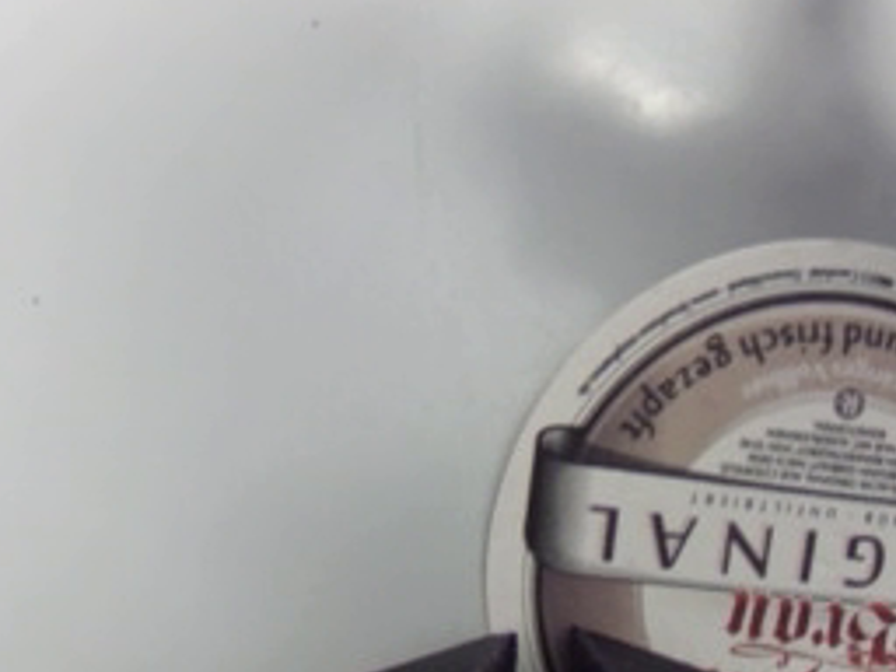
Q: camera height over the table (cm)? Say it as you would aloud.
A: twelve centimetres
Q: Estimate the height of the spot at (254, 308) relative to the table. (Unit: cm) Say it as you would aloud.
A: zero centimetres
